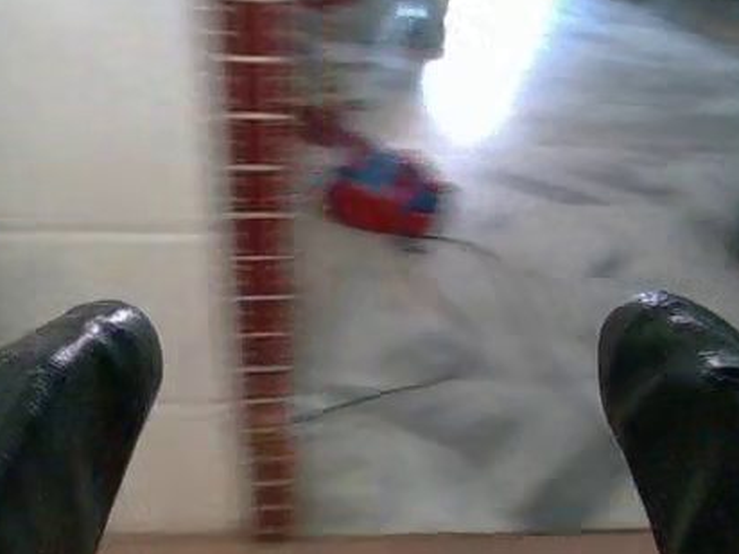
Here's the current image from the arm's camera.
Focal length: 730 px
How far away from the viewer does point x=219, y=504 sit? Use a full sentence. Point x=219, y=504 lies at roughly 892 mm from the camera.
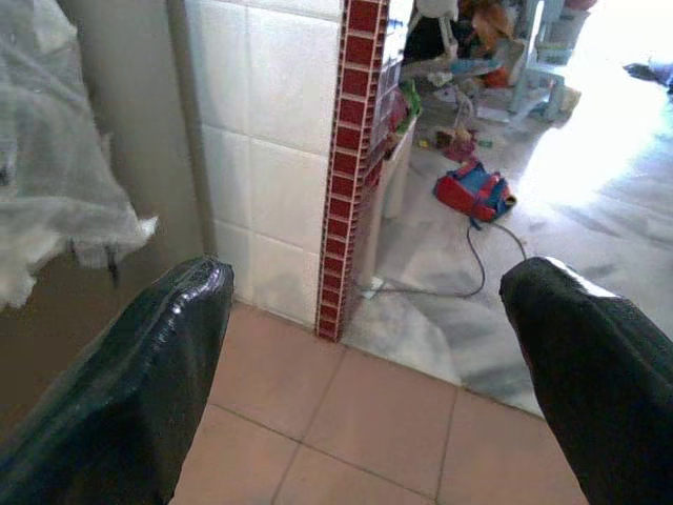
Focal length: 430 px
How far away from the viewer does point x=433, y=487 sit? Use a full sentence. Point x=433, y=487 lies at roughly 824 mm from the camera.
